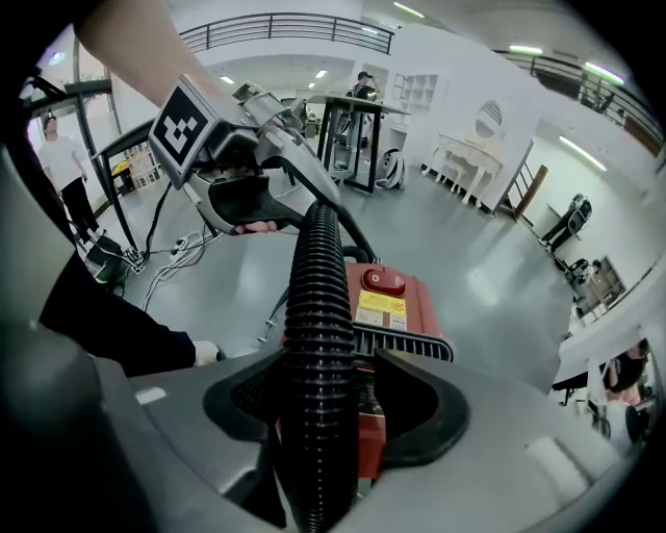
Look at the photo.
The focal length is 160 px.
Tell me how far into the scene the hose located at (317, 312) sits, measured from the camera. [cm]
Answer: Roughly 9.3 cm.
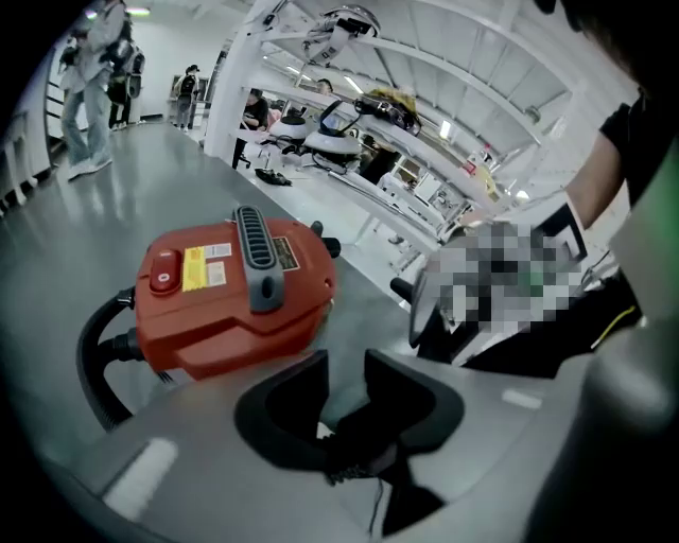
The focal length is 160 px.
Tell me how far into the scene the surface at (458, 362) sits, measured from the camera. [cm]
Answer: Roughly 13.6 cm.
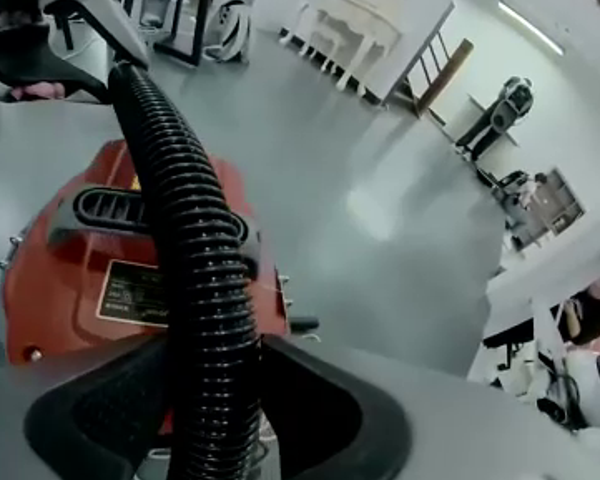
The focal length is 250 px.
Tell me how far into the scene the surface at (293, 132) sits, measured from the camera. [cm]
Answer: Roughly 126.9 cm.
